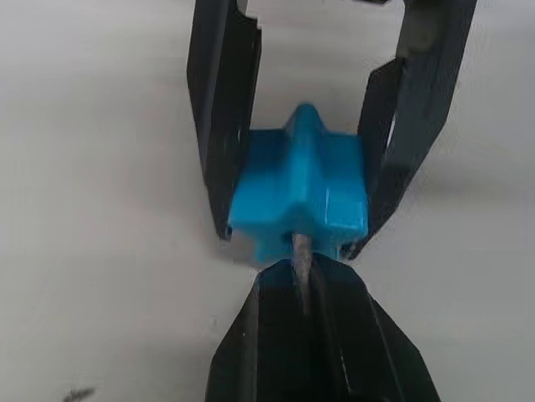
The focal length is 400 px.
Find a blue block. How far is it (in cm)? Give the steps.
Location: (299, 198)
Edge pixels: (237, 185), (367, 178)
Apparent span = √((367 - 237)² + (185 - 178)²) = 130 px
Real span ≈ 3.1 cm
Distance from the camera = focal length × real span / apparent span = 400 × 3.1 / 130 = 9.5 cm
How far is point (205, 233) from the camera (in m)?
0.11
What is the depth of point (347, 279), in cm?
8.0
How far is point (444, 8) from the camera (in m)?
0.08
